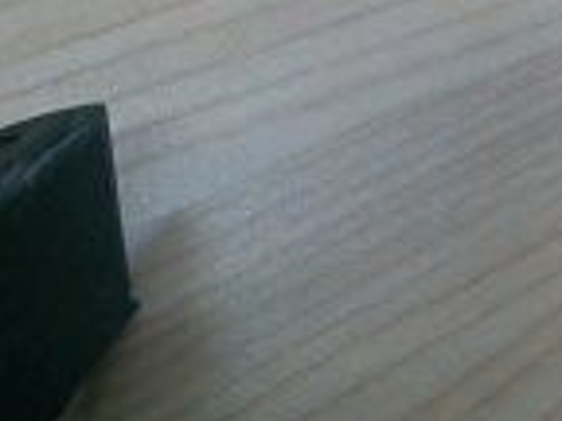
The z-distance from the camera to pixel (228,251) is 0.107 meters.
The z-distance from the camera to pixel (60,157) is 0.081 meters.
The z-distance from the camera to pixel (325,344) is 0.103 meters.
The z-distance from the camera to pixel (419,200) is 0.106 meters.
